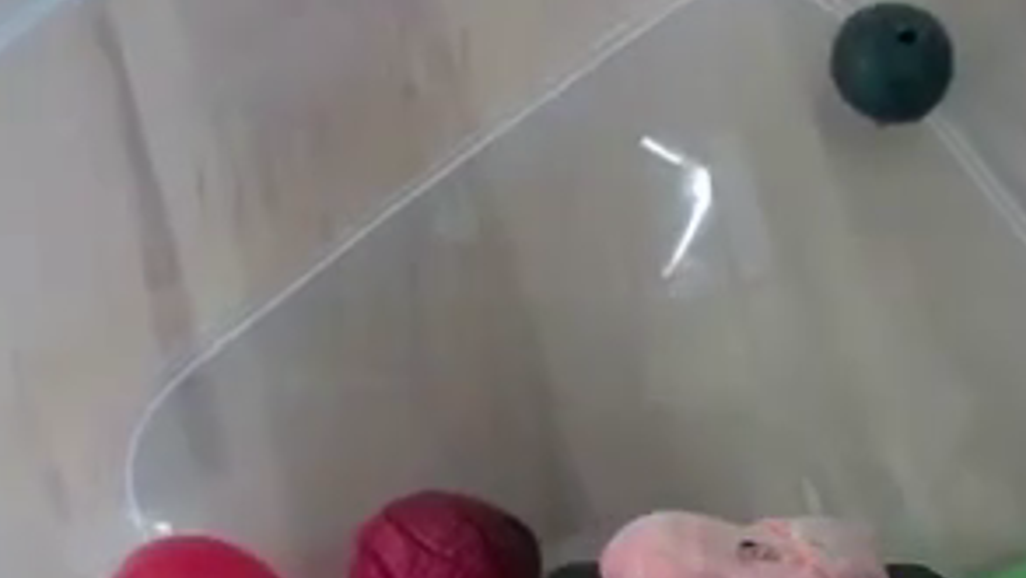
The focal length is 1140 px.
<question>Is it false that the dark berry sits right of the photo's centre?</question>
<answer>no</answer>
<question>For a grab at the centre of this view, which way should the robot correct to get the dark berry, right or left?</question>
<answer>right</answer>
